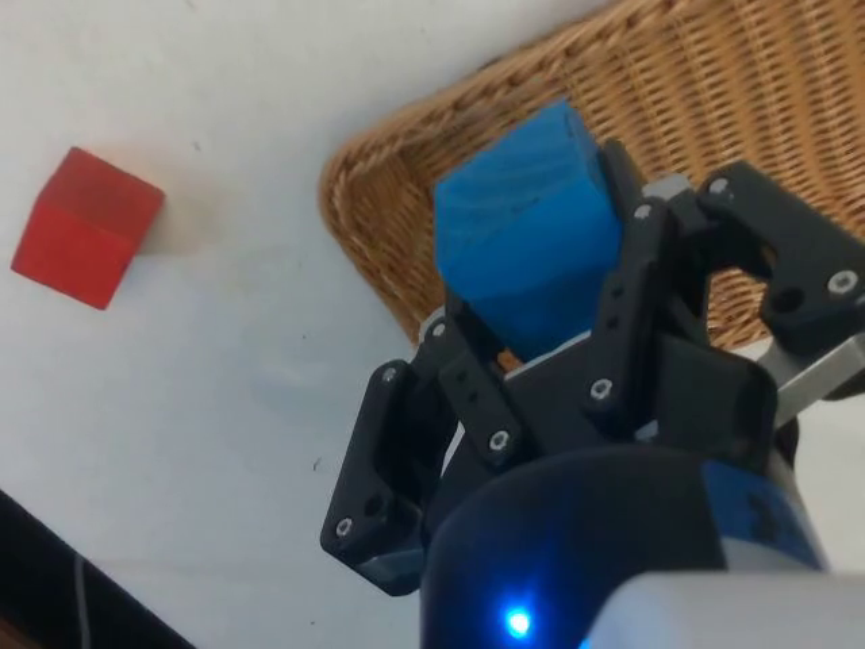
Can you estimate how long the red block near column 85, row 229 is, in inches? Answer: I'd guess 2.6 in.
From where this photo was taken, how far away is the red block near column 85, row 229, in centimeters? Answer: It's roughly 38.5 cm from the lens.
